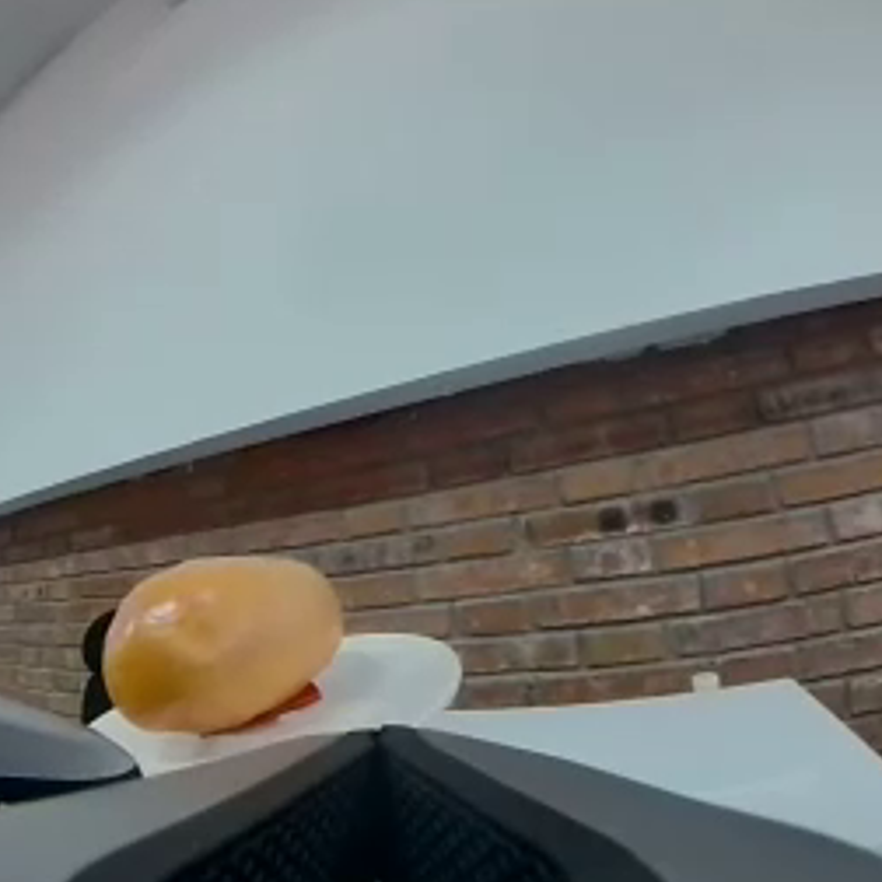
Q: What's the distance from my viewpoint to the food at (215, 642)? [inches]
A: roughly 7 inches
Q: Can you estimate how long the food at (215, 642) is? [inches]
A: roughly 3 inches
